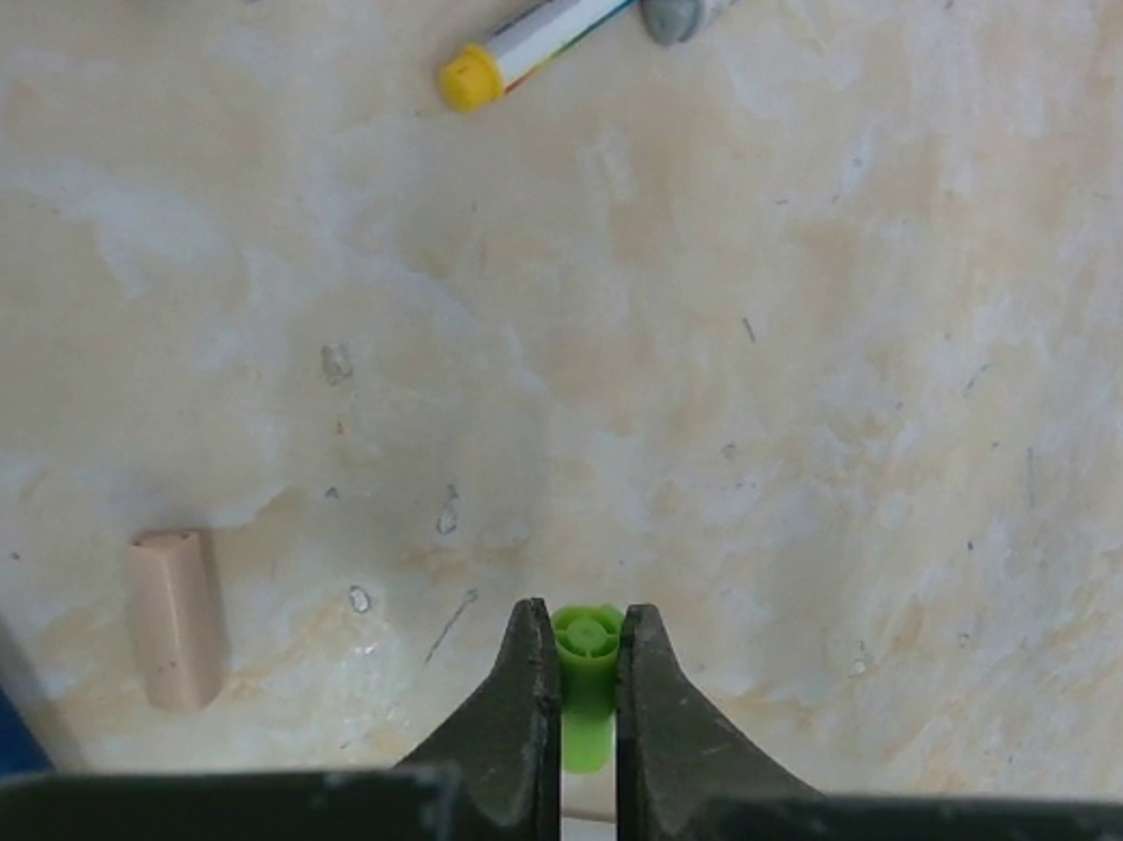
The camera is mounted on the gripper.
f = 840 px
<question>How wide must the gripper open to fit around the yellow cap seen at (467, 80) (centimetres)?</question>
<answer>1.1 cm.</answer>
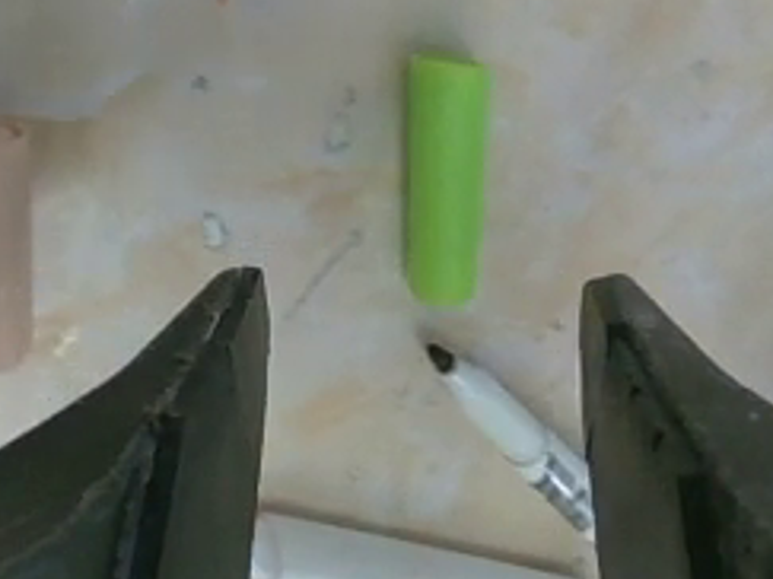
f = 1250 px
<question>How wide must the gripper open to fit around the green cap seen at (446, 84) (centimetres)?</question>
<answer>1.3 cm.</answer>
